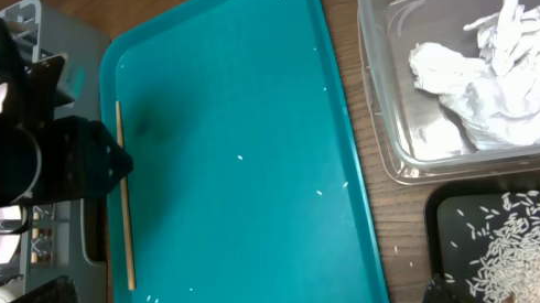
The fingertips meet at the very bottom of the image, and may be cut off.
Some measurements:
In this picture, how far from the camera is the white napkin seen at 501,89? Measure in cm.
~25.9 cm.
How far in the gripper's pointing direction does the teal tray seen at 259,276 lie beyond the fingertips? Measure in cm.
~20.9 cm.
How far must the arm move sideways so the gripper is aligned with the teal tray seen at 259,276? Measure in cm.
Right: 1.0 cm.
Relative to the gripper's current aim, how far over and up or down is the white napkin seen at 501,89? Measure in cm.
Right: 18.4 cm, then up: 1.4 cm.
